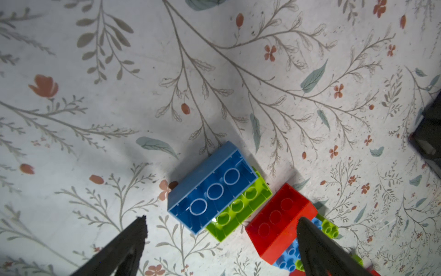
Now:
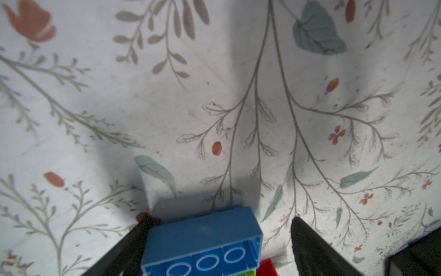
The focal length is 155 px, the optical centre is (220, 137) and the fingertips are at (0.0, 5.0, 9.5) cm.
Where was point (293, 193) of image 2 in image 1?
[266, 116]
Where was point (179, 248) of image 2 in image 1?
[187, 188]
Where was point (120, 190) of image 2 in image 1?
[138, 170]
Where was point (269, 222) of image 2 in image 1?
[263, 150]
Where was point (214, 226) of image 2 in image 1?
[208, 163]
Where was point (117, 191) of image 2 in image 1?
[137, 171]
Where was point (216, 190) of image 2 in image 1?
[204, 141]
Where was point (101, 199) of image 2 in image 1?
[130, 182]
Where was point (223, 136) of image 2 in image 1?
[184, 97]
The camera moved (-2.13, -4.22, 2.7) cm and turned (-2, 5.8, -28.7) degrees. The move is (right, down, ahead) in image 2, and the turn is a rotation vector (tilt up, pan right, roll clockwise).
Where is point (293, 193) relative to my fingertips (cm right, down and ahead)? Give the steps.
In image 1: (266, 116)
Lens distortion: small
Without the rotation = (266, 116) rotated by (2, -5.8, 28.7) degrees = (256, 132)
Shift in y = 132 - 193 = -61 px
Pixels from centre = 132 - 137 = -5 px
Depth = (focal length * move down - pixels from centre * move ahead) / shift = (155 * (-4.22) - (-5) * 2.7) / (-61) = (-654.1 - (-13.5)) / (-61) = -640.6 / (-61) = 10.5 cm
Right of the camera ~ 5.0 cm
Down from the camera ~ 3.6 cm
Offset = (right, down, depth) - fingertips = (5.0, 3.6, 10.5) - (0.0, 5.0, 9.5) = (5.0, -1.4, 1.0) cm
Between the fingers? no
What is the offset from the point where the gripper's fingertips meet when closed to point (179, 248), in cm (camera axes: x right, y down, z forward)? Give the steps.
In image 1: (187, 188)
Lens distortion: small
Without the rotation = (187, 188) rotated by (2, -5.8, 28.7) degrees = (151, 157)
Shift in y = 157 - 248 = -91 px
Pixels from centre = 157 - 137 = 20 px
Depth = (focal length * move down - pixels from centre * move ahead) / shift = (155 * (-4.22) - 20 * 2.7) / (-91) = (-654.1 - 54) / (-91) = -708.1 / (-91) = 7.8 cm
Right of the camera ~ -2.1 cm
Down from the camera ~ 5.3 cm
Offset = (right, down, depth) - fingertips = (-2.1, 5.3, 7.8) - (0.0, 5.0, 9.5) = (-2.1, 0.3, -1.7) cm
Between the fingers? maybe
